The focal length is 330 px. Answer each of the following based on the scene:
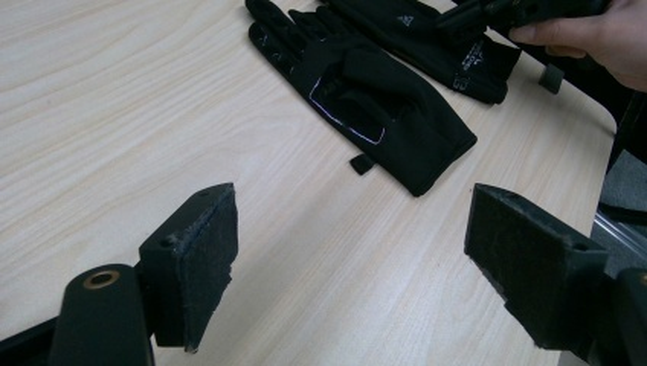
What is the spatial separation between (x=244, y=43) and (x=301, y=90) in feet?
0.213

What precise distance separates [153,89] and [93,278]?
196 mm

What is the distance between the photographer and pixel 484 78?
30.3 cm

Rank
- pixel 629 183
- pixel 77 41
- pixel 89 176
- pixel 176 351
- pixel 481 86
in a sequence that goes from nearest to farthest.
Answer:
pixel 176 351 < pixel 89 176 < pixel 77 41 < pixel 481 86 < pixel 629 183

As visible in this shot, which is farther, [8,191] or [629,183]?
[629,183]

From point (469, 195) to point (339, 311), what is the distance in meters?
0.136

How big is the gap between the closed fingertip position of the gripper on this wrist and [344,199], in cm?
11.0

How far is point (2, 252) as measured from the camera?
16.2cm

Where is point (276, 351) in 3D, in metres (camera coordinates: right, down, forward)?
(-0.024, 0.088, 0.172)

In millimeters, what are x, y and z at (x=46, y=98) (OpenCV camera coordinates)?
(-173, -53, 204)

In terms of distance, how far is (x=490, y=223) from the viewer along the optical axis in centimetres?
8.8

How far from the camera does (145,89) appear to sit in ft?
0.738

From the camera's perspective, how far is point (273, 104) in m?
0.246

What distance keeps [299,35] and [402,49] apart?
93mm

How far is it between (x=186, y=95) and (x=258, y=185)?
85 mm

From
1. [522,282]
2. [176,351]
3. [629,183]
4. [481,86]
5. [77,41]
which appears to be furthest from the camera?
[629,183]

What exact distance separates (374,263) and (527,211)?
0.451 ft

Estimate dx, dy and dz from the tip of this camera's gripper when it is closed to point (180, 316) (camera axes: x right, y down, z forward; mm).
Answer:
(-39, 20, -45)

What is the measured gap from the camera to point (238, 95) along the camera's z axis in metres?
0.242

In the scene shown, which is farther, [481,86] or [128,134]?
[481,86]

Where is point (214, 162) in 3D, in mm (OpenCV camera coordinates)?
(-70, -13, 212)

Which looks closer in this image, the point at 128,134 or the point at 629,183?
the point at 128,134

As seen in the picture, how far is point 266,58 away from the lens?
26.6 centimetres

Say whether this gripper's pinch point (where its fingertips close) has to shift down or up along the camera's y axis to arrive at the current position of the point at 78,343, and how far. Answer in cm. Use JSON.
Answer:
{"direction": "down", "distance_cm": 1.7}

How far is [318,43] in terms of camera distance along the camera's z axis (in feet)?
0.876

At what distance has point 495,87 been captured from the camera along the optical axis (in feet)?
0.977

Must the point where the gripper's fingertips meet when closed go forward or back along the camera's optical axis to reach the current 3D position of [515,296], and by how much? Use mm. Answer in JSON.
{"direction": "back", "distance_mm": 33}
